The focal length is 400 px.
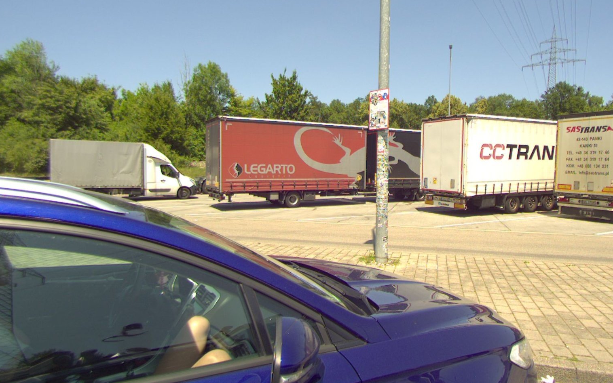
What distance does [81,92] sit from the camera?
37144 millimetres

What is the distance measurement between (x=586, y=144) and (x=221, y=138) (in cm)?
1470

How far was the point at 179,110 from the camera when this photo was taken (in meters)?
41.1

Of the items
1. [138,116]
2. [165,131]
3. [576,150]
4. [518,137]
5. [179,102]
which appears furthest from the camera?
[179,102]

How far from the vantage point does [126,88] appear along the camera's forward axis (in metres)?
45.8

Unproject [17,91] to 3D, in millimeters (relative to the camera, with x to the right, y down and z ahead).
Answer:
(-31388, -10546, 45161)

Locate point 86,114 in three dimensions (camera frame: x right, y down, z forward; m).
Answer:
(-21.69, -7.36, 40.68)

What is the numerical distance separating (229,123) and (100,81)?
120ft

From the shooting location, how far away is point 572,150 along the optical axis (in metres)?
15.1

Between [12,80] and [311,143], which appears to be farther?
[12,80]

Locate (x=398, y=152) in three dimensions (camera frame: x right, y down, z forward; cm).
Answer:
(520, -213, 2204)

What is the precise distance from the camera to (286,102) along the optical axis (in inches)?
1718

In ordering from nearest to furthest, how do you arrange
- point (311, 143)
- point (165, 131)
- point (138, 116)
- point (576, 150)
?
point (576, 150) < point (311, 143) < point (165, 131) < point (138, 116)

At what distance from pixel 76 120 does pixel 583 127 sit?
1565 inches

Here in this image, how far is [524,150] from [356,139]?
7.98m

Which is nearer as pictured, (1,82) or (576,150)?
(576,150)

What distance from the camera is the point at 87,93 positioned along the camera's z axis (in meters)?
45.1

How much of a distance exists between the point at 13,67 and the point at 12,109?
21.0 feet

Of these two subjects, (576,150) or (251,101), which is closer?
(576,150)

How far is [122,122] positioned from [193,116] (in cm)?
731

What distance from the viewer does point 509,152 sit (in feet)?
54.9

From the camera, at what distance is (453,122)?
15691 mm

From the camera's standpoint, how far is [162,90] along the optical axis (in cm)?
4387
